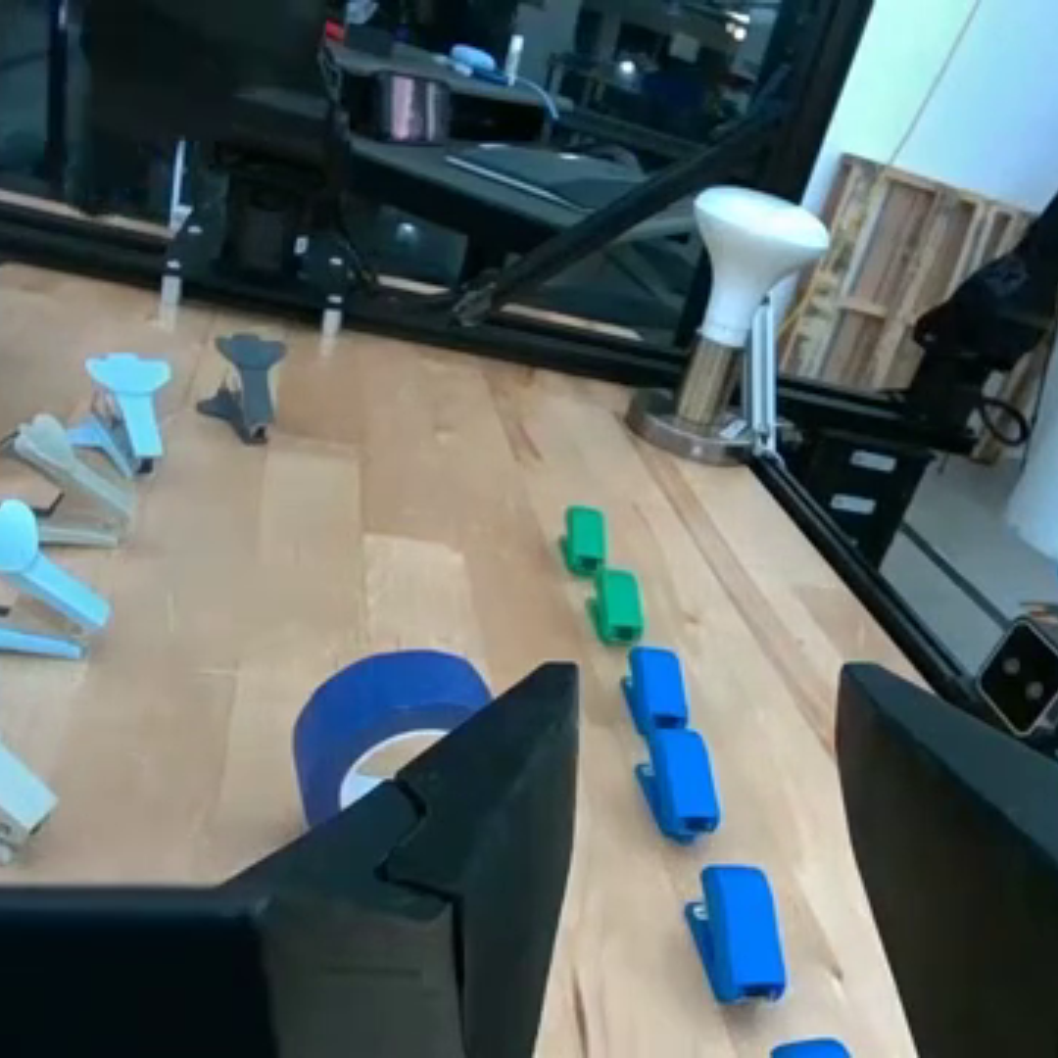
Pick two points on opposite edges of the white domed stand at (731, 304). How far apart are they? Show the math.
Actual span ≈ 18.9 cm
Endpoints: (675, 454), (771, 198)
Span in the image = √((771 − 675)² + (454 − 198)²) = 273 px
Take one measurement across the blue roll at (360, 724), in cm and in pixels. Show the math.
Actual span ≈ 5.1 cm
Endpoints: (297, 771), (456, 656)
Span in the image = √((456 − 297)² + (771 − 656)²) = 196 px
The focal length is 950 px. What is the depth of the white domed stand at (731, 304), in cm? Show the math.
Depth = focal length × actual span / span in the image = 950 × 18.9 / 273 = 65.8 cm
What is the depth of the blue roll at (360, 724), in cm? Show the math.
Depth = focal length × actual span / span in the image = 950 × 5.1 / 196 = 24.7 cm
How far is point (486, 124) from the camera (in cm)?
145.2
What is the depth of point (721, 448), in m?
0.71
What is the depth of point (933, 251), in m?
3.63
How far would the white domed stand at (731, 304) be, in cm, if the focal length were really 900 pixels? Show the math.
Depth = focal length × actual span / span in the image = 900 × 18.9 / 273 = 62.3 cm
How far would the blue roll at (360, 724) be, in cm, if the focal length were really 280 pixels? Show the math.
Depth = focal length × actual span / span in the image = 280 × 5.1 / 196 = 7.3 cm
